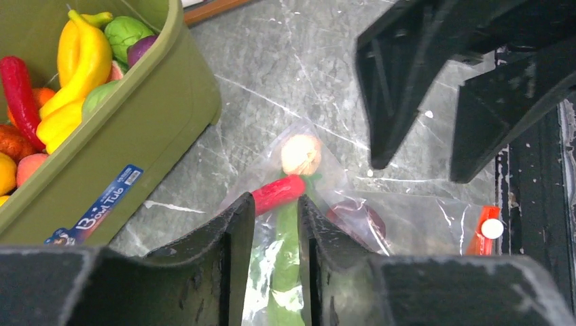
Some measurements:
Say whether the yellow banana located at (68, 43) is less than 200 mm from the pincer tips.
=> No.
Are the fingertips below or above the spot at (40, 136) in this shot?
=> The fingertips appear below the spot at (40, 136) in the shot.
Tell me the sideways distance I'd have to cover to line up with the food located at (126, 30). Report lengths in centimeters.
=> Probably 22.1 cm left.
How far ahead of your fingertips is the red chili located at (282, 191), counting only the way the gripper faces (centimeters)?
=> Close to 8.7 cm.
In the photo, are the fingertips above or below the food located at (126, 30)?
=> In the photo, the fingertips are below the food located at (126, 30).
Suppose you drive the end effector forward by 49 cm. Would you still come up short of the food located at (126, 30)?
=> No.
